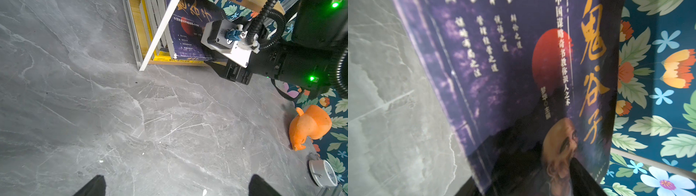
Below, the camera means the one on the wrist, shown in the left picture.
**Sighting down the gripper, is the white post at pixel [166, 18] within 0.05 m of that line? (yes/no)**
No.

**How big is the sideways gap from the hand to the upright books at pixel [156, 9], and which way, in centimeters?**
4.0 cm to the left.

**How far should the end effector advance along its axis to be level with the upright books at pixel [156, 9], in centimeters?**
Approximately 27.9 cm.

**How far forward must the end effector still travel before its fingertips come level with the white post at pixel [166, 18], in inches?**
Approximately 7.1 in.

